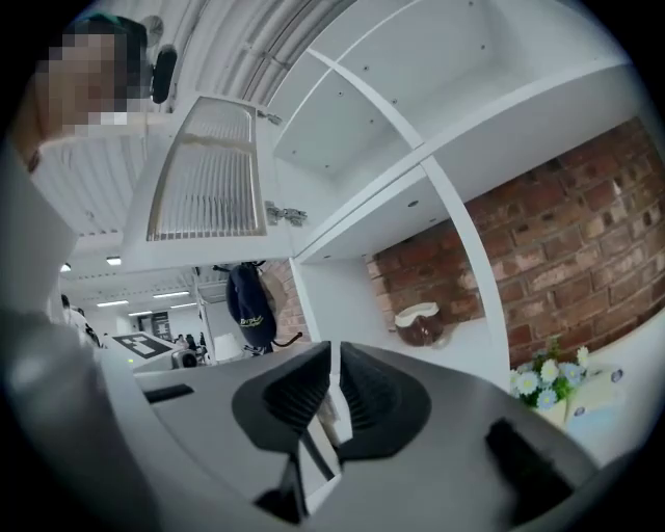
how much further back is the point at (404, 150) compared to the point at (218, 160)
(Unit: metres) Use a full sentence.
How much farther the point at (404, 150) is than the point at (218, 160) from the camera: 0.083 meters.

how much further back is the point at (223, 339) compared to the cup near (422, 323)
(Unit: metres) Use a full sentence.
How much farther the point at (223, 339) is than the cup near (422, 323) from the camera: 0.749 meters.

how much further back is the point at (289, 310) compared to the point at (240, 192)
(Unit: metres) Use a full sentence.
How much farther the point at (289, 310) is than the point at (240, 192) from the camera: 0.758 meters.

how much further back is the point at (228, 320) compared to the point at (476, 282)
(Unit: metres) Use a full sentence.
How much farther the point at (228, 320) is than the point at (476, 282) from the camera: 1.488 meters.

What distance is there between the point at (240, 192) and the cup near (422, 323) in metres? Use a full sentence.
Taking depth into account, the point at (240, 192) and the cup near (422, 323) are 0.440 meters apart.

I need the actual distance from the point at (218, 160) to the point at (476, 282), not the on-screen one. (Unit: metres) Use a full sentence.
The point at (218, 160) and the point at (476, 282) sit about 0.687 meters from each other.

